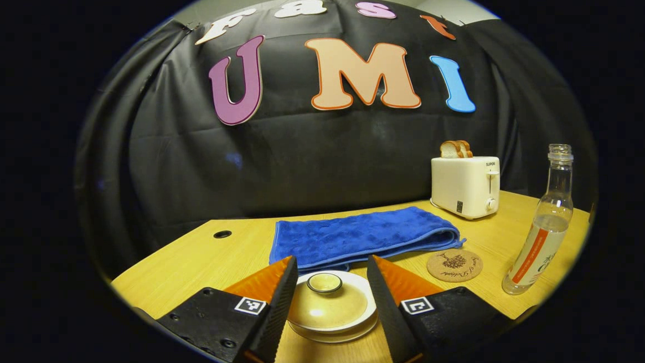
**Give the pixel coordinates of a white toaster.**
x=465, y=185

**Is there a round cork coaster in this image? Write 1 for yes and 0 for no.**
1

